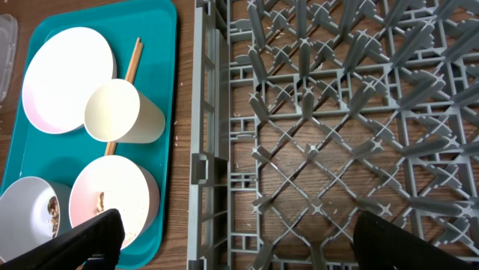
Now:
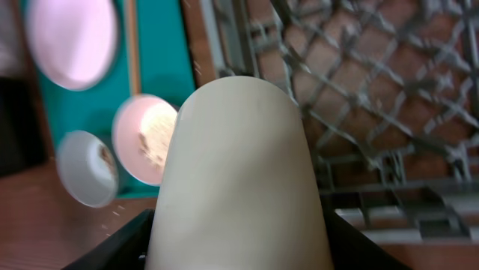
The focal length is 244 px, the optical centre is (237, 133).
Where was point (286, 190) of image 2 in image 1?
out of view
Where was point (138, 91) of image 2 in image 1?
[111, 153]
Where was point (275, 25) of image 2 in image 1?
[254, 122]
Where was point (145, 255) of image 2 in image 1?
on the gripper
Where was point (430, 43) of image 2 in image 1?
[379, 167]
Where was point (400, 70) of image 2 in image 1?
[354, 184]
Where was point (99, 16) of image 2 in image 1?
[97, 74]
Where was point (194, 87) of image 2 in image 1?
[169, 158]
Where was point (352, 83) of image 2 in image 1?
[313, 187]
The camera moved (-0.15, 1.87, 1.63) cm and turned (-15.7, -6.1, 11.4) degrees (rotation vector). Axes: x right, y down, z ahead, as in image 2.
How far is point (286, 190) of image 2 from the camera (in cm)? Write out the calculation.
Match in image 1: out of view, so can't triangulate
Depth by eye ≈ 7.6 cm
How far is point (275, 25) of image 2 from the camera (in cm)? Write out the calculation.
Match in image 1: (254, 122)
Lens distortion: small
Corrected for the turn = (254, 122) rotated by (15.7, 6.1, -11.4) degrees = (272, 46)
Disparity in y = 46 - 25 = 21 px
Pixels from centre = 46 - 133 = -87 px
Depth = (focal length · move down - pixels from centre · move ahead) / disparity = (244 · 1.87 - (-87) · 1.63) / 21 = (456.28 - (-141.81)) / 21 = 598.09 / 21 = 28.5 cm
